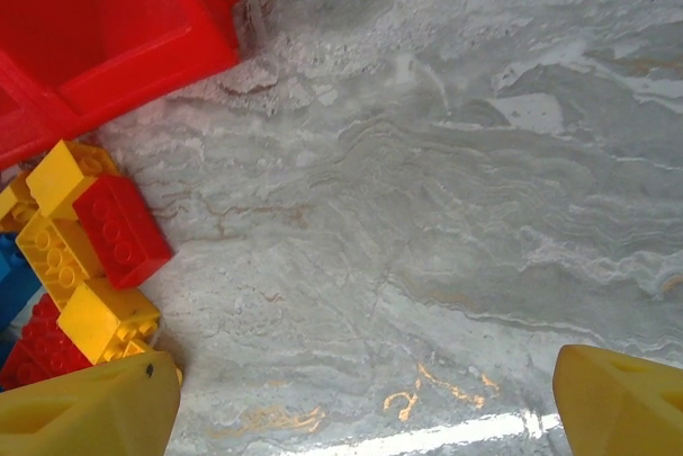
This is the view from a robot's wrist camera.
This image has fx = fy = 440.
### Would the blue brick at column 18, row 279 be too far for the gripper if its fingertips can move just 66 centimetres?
No.

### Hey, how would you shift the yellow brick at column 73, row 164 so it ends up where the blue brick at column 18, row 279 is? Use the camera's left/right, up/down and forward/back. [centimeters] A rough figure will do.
5 to the left, 7 down and 2 forward

